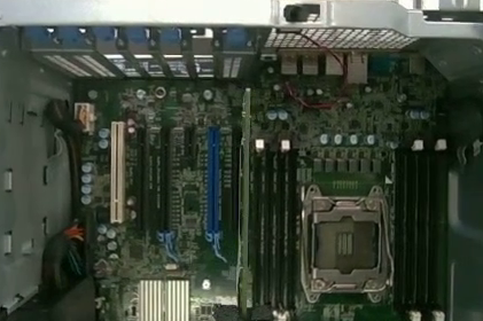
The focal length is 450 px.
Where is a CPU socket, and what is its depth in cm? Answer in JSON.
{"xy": [348, 255], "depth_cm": 39.5}
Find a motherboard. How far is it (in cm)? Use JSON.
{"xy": [283, 189], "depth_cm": 39.6}
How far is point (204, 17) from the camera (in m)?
0.247
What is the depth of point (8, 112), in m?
0.275
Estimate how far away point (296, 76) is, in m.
0.396
